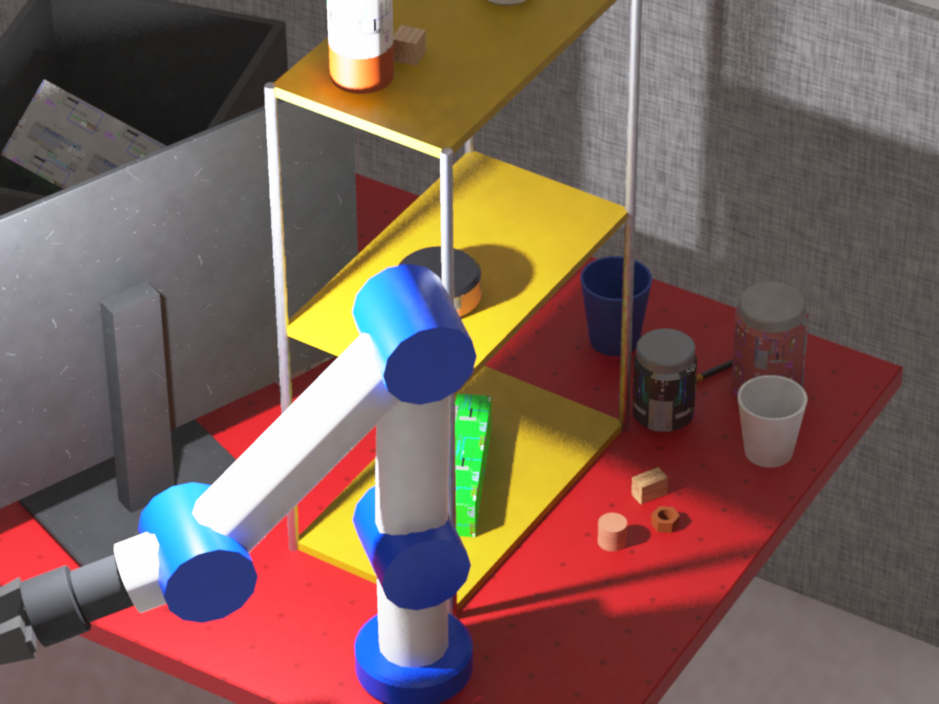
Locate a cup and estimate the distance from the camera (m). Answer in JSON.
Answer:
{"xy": [609, 302], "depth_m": 3.801}

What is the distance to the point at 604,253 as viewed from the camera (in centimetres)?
437.9

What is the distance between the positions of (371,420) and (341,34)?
35.8 cm

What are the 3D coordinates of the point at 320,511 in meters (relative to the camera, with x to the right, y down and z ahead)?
(-0.158, 0.168, 3.669)

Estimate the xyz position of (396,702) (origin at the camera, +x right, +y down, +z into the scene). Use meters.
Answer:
(-0.072, 0.348, 3.438)

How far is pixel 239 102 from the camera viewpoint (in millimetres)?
3885

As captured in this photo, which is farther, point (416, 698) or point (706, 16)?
point (706, 16)

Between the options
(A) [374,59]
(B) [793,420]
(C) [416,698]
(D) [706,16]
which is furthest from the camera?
(D) [706,16]

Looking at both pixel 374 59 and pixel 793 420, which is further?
pixel 793 420

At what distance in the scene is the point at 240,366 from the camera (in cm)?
367.6

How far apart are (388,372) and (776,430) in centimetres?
64.9

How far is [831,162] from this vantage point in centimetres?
409.8

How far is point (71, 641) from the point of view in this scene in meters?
4.483

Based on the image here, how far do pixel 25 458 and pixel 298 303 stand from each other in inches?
13.44

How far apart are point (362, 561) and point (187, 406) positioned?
25.4cm

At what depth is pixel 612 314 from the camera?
12.515 ft

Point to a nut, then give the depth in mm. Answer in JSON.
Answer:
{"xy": [665, 515], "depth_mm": 3653}

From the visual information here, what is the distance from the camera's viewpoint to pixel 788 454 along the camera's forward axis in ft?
12.187

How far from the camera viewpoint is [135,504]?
11.973ft
